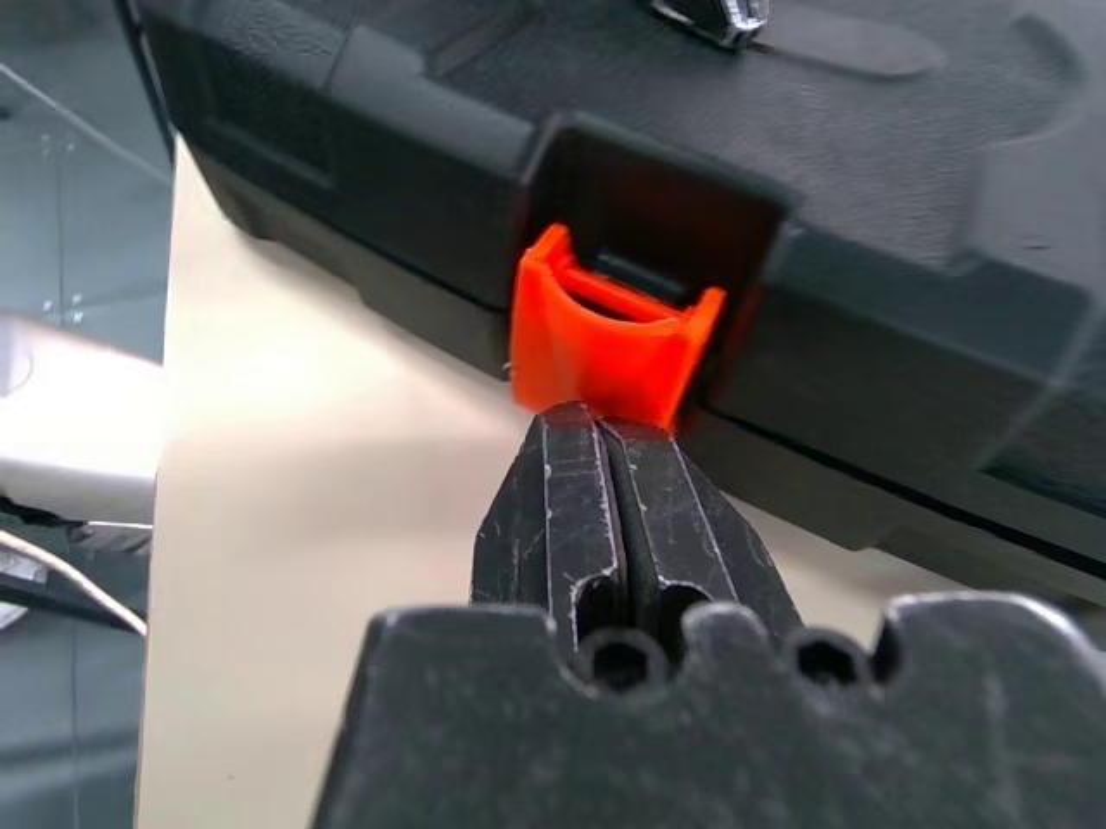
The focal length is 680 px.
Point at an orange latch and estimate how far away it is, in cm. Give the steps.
Location: (614, 337)
Edges: (511, 304), (693, 376)
Size in the image = √((693 − 511)² + (376 − 304)²) = 196 px
True size ≈ 3.0 cm
Depth = focal length × true size ÷ size in the image = 680 × 3.0 ÷ 196 = 10.4 cm
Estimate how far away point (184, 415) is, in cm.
14.3
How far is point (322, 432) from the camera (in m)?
0.143
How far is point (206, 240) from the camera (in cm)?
17.4
